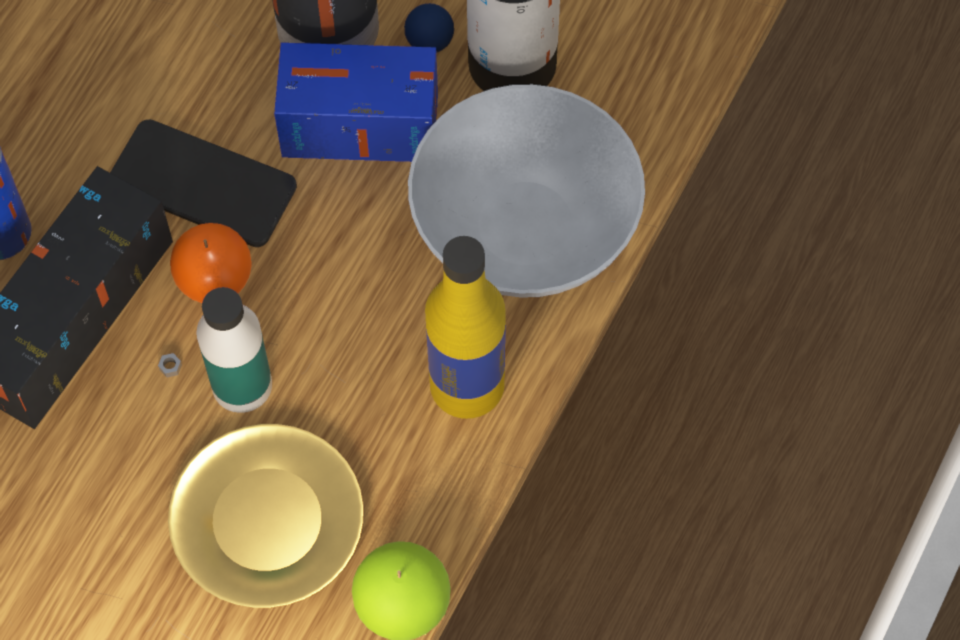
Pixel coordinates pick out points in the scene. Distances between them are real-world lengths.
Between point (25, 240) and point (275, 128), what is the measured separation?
229 mm

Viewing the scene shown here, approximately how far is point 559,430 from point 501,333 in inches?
32.73

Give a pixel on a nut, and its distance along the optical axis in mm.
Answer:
(169, 359), 1813 mm

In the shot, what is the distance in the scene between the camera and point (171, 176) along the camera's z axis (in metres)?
1.880

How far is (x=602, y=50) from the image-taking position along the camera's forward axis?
193.9 centimetres

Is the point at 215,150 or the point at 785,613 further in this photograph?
the point at 785,613

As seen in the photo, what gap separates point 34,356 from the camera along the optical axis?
1740 mm

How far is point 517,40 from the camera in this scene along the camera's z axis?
183.2cm

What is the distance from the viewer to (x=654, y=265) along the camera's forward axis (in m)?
2.595

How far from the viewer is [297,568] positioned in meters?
1.735

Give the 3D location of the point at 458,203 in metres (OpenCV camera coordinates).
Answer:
(-0.018, -0.096, 1.864)

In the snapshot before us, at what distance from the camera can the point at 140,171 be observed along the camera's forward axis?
6.175ft

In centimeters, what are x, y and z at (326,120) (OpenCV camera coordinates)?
(-12.5, -16.2, 183.6)

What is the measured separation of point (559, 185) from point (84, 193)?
390mm

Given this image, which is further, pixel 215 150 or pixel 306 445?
pixel 215 150

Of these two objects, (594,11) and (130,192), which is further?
(594,11)

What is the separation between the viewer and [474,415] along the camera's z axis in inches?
70.49

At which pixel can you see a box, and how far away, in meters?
(75,289), 1.764 meters

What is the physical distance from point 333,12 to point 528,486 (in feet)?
2.574
